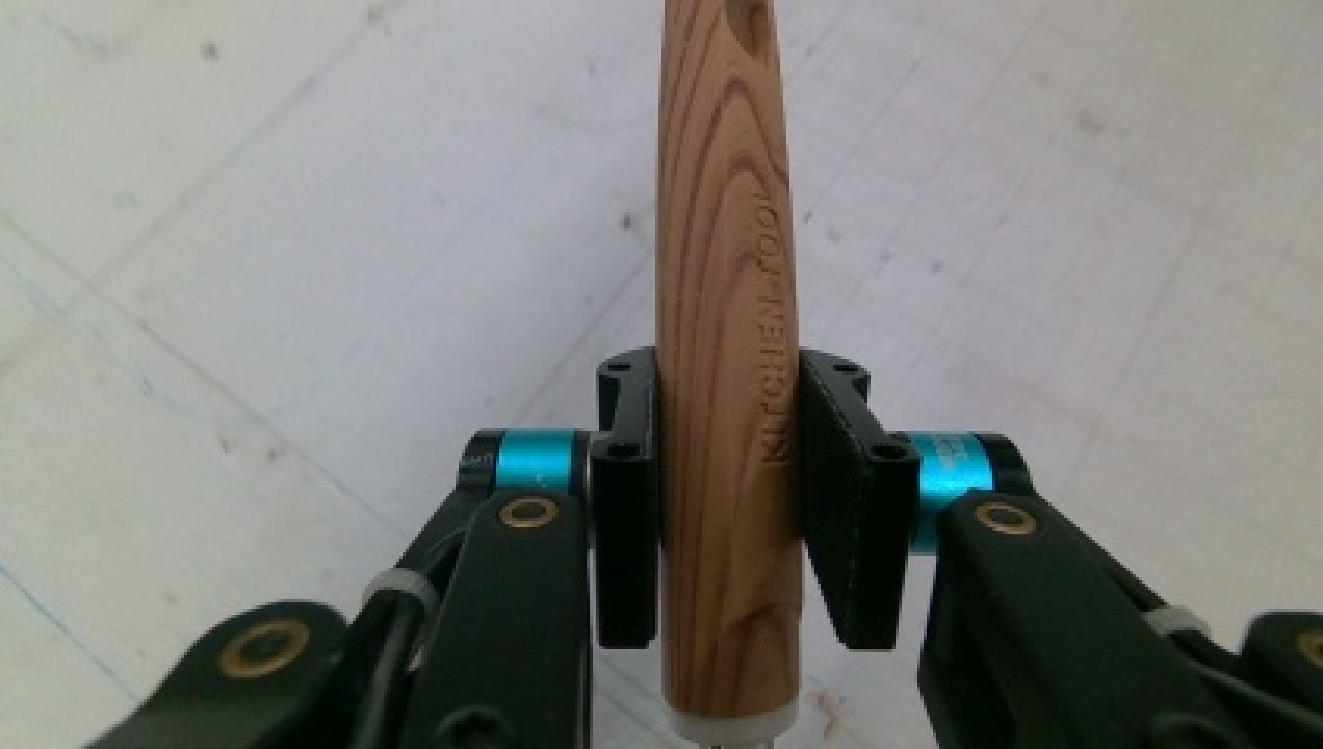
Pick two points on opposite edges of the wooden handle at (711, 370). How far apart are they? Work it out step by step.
Actual span ≈ 1.9 cm
Endpoints: (659, 371), (797, 370)
Apparent span = sqrt((797 - 659)^2 + (371 - 370)^2) = 138 px
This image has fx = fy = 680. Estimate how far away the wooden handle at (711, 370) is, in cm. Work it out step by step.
Depth = focal length * actual span / apparent span = 680 * 1.9 / 138 = 9.4 cm
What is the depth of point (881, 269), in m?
0.191
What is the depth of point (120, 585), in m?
0.163
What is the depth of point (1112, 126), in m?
0.207
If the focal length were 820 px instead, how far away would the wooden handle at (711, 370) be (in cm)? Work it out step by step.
Depth = focal length * actual span / apparent span = 820 * 1.9 / 138 = 11.3 cm
